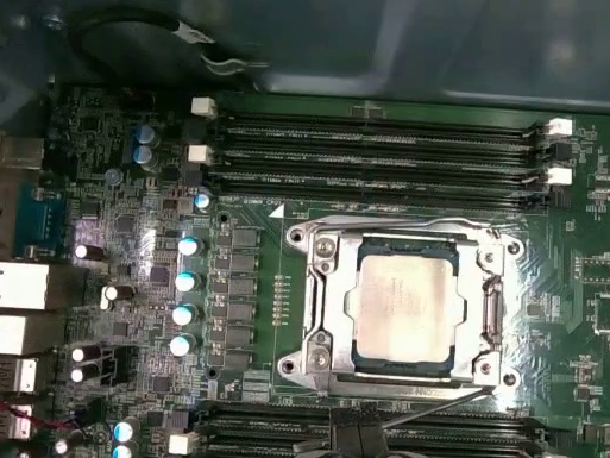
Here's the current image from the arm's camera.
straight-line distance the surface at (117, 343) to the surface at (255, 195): 0.086 metres
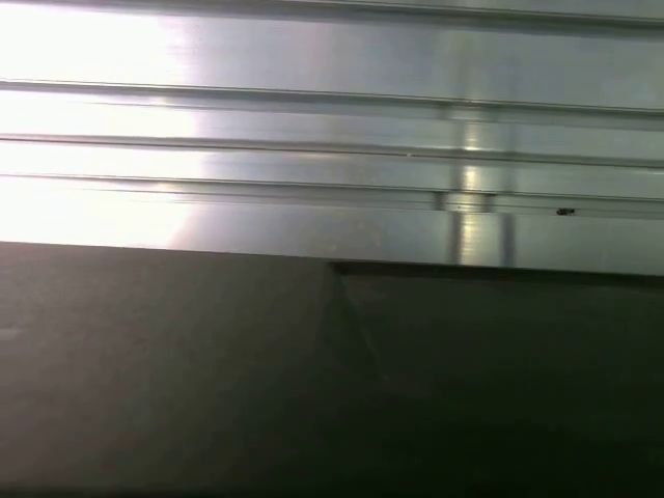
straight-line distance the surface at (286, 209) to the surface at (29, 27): 0.134 metres
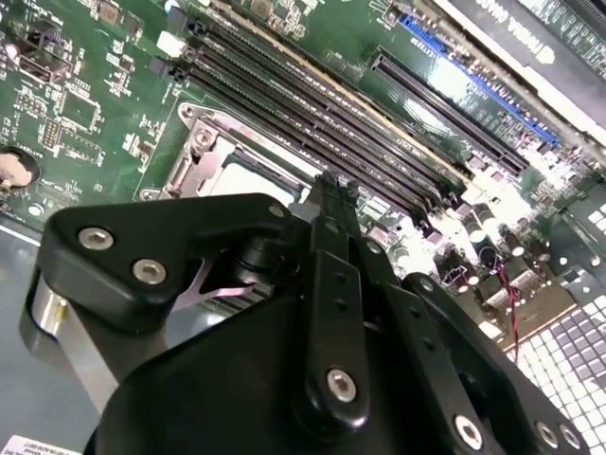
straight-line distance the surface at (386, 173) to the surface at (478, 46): 0.092 metres
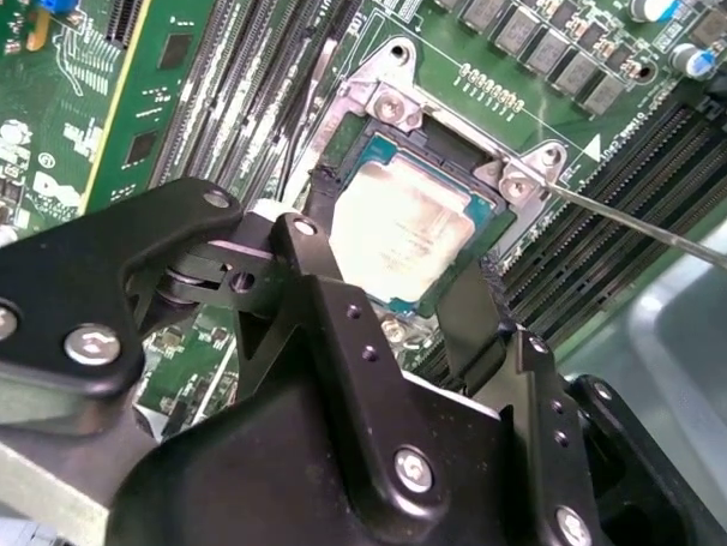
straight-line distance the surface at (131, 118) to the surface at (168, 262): 0.056 metres
